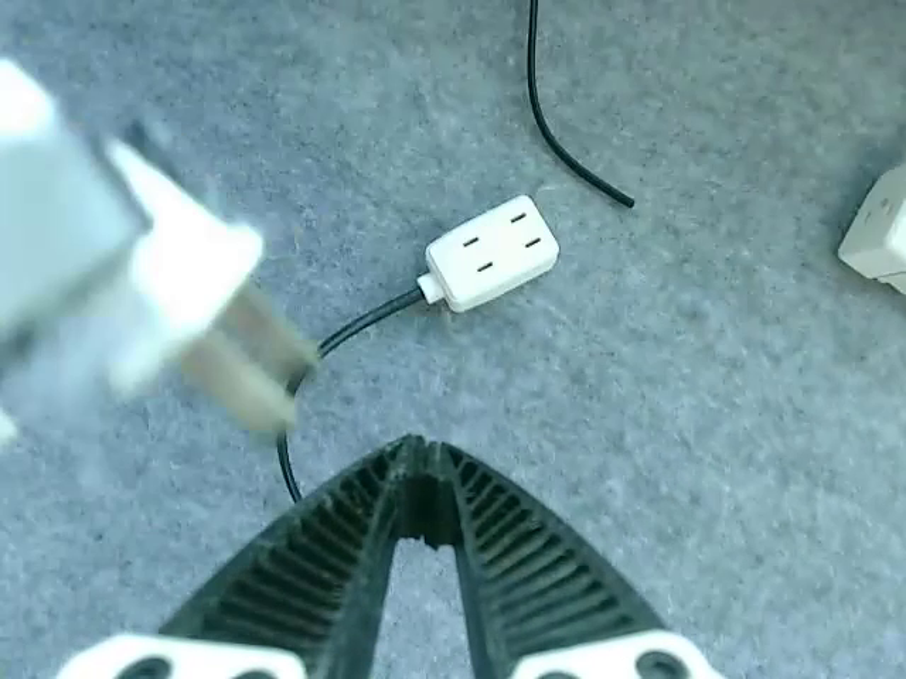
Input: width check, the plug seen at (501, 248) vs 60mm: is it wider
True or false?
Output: False.
